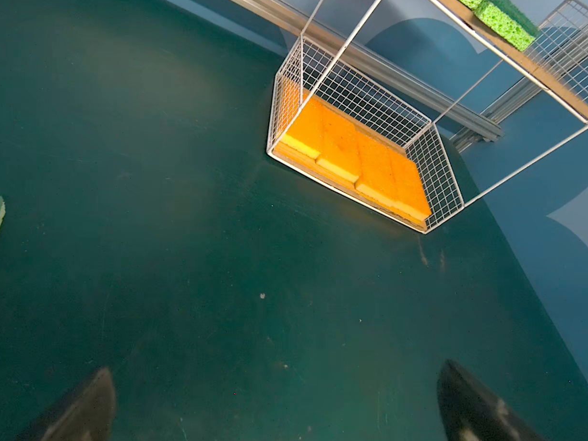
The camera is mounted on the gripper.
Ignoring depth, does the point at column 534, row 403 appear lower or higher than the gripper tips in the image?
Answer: Lower.
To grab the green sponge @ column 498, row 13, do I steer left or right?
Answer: Right.
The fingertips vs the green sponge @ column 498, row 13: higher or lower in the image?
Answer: Lower.
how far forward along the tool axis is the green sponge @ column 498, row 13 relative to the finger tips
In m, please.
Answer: 0.263 m.
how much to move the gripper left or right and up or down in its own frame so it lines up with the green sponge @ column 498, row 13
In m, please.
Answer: Right by 0.203 m / up by 0.079 m.
